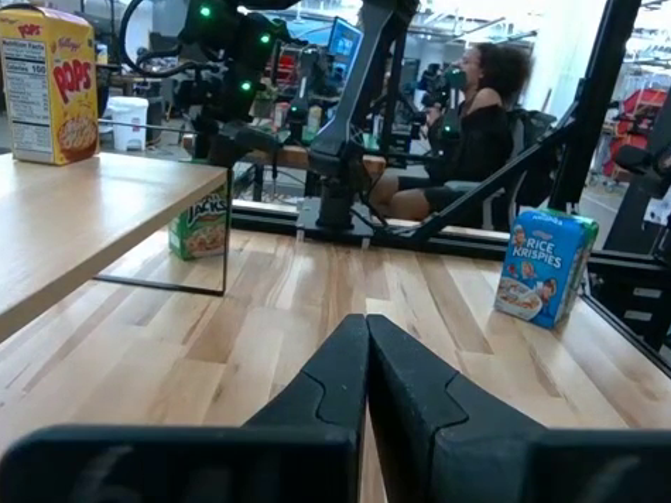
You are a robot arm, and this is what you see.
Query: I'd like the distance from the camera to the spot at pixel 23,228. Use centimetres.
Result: Somewhere near 25.1 centimetres.
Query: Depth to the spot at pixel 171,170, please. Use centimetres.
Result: The camera is 44.0 centimetres from the spot at pixel 171,170.
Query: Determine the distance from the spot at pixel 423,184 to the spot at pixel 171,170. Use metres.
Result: Straight line: 1.690 metres.
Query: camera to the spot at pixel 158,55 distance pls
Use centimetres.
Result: Maybe 50.3 centimetres.
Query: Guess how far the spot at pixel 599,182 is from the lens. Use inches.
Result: Depth: 176.0 inches.
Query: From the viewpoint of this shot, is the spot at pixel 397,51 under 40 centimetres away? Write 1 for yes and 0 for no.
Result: 0
